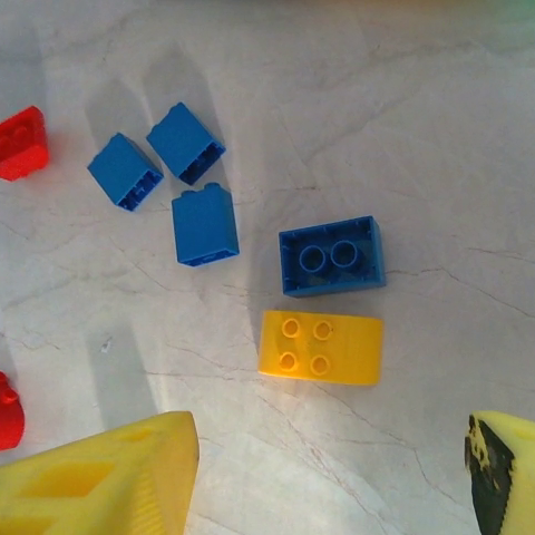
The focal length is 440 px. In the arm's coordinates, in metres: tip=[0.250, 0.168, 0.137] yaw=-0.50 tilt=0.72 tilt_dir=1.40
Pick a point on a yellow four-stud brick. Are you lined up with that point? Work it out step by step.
Yellow four-stud brick: at (320, 346)
Going straight down, the gripper lands at: (402, 395)
Error right in the picture ≈ -0.035 m
Error up in the picture ≈ 0.024 m
Picture right, in the arm's axes = (cos(yaw), sin(yaw)) = (cos(-0.50), sin(-0.50)) = (0.878, -0.479)
Picture up, in the arm's axes = (-sin(yaw), cos(yaw)) = (0.479, 0.878)
Move = error right × picture right + error up × picture up = -0.035 × (0.878, -0.479) + 0.024 × (0.479, 0.878) = (-0.019, 0.038) m
New position = tip + move = (0.250, 0.168) + (-0.019, 0.038) = (0.231, 0.206) m
Length of the move = √((-0.019)² + 0.038²) = 0.042 m
Lined up (within 0.02 m)? 0.042 ≥ 0.02, so no
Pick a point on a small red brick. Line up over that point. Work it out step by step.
Small red brick: at (15, 143)
Going straight down, the gripper lands at: (402, 395)
Error right in the picture ≈ -0.248 m
Error up in the picture ≈ 0.163 m
Picture right, in the arm's axes = (cos(yaw), sin(yaw)) = (cos(-0.50), sin(-0.50)) = (0.878, -0.479)
Picture up, in the arm's axes = (-sin(yaw), cos(yaw)) = (0.479, 0.878)
Move = error right × picture right + error up × picture up = -0.248 × (0.878, -0.479) + 0.163 × (0.479, 0.878) = (-0.140, 0.262) m
New position = tip + move = (0.250, 0.168) + (-0.140, 0.262) = (0.110, 0.430) m
Length of the move = √((-0.140)² + 0.262²) = 0.297 m
Lined up already (within 0.02 m)? 0.297 ≥ 0.02, so no
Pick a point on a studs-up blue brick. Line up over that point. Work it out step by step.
Studs-up blue brick: at (332, 254)
Going straight down, the gripper lands at: (402, 395)
Error right in the picture ≈ -0.027 m
Error up in the picture ≈ 0.067 m
Picture right, in the arm's axes = (cos(yaw), sin(yaw)) = (cos(-0.50), sin(-0.50)) = (0.878, -0.479)
Picture up, in the arm's axes = (-sin(yaw), cos(yaw)) = (0.479, 0.878)
Move = error right × picture right + error up × picture up = -0.027 × (0.878, -0.479) + 0.067 × (0.479, 0.878) = (0.008, 0.072) m
New position = tip + move = (0.250, 0.168) + (0.008, 0.072) = (0.258, 0.240) m
Length of the move = √(0.008² + 0.072²) = 0.072 m
Lined up already (within 0.02 m)? 0.072 ≥ 0.02, so no
